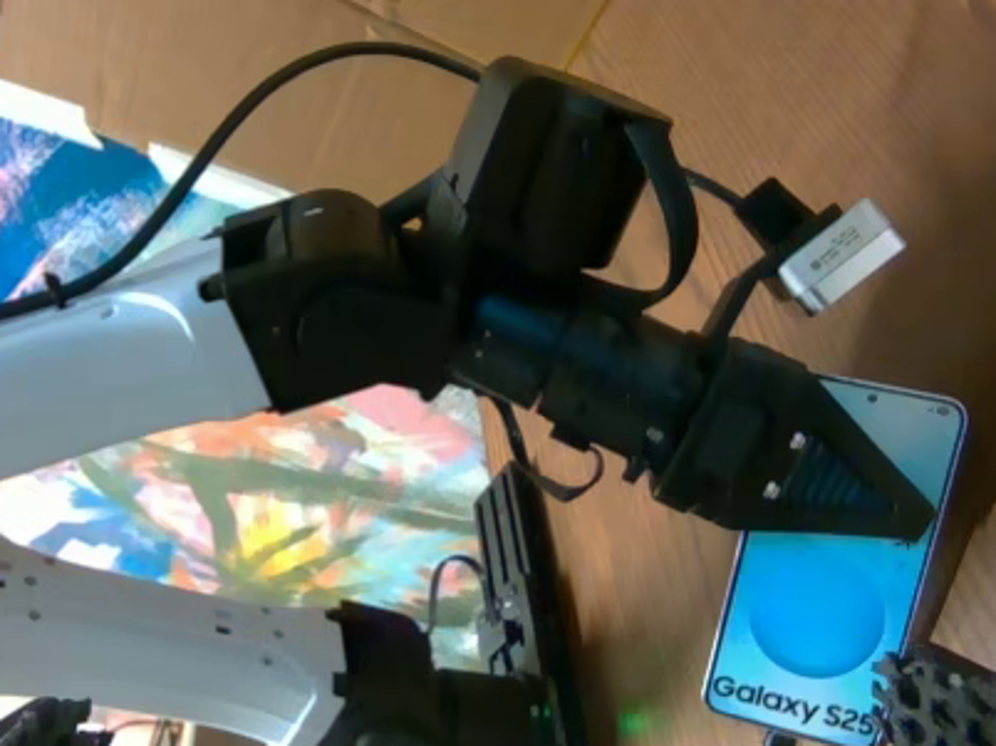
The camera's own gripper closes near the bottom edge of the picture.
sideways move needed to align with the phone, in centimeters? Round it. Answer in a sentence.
Compared with the fingertips, the phone sits off to the side by 14 centimeters right.

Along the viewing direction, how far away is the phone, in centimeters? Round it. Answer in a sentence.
Looking through the camera, the phone is about 31 centimeters away.

